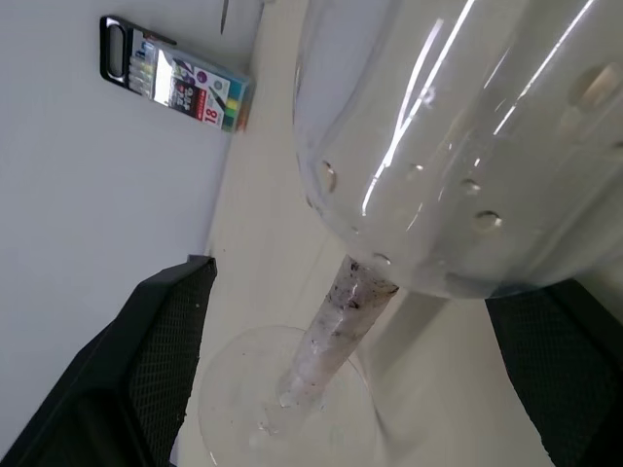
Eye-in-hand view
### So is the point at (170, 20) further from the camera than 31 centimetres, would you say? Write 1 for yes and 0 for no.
1

